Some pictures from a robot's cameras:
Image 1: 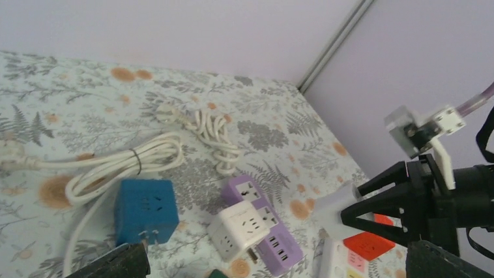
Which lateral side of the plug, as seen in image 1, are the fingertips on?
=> right
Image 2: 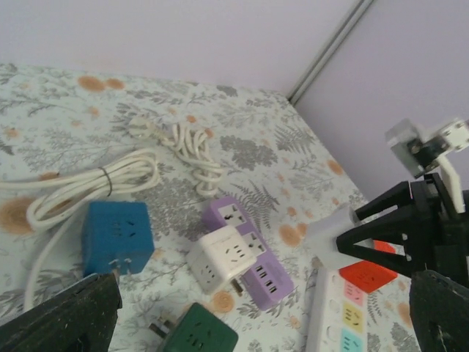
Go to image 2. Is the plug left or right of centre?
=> left
